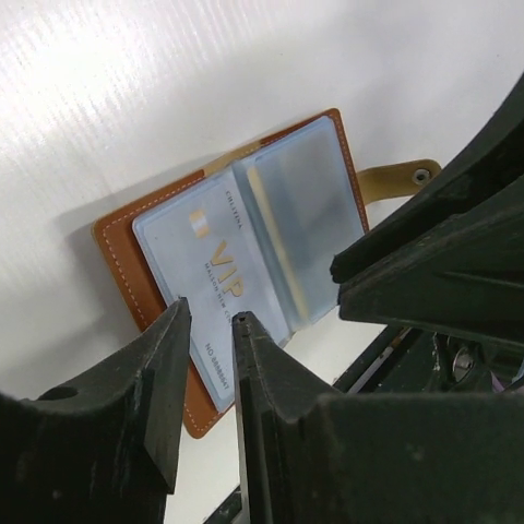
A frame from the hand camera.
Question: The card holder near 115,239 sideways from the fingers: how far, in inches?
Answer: 1.5 in to the left, approximately.

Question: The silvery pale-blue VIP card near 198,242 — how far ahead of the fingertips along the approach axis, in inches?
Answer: Something like 1.7 in.

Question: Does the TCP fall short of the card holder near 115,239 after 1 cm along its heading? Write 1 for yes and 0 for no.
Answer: 1

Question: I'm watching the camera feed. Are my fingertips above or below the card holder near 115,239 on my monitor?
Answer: In the photo, the fingertips are below the card holder near 115,239.

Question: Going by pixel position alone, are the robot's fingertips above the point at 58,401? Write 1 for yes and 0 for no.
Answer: 1.

